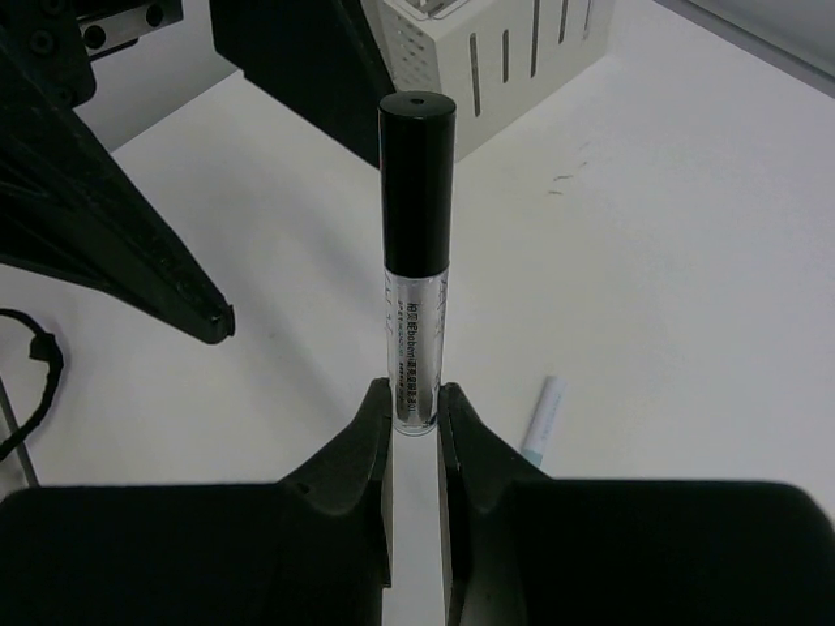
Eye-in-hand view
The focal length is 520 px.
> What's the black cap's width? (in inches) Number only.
0.5
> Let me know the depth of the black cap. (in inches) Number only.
3.3
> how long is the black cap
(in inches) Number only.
1.4
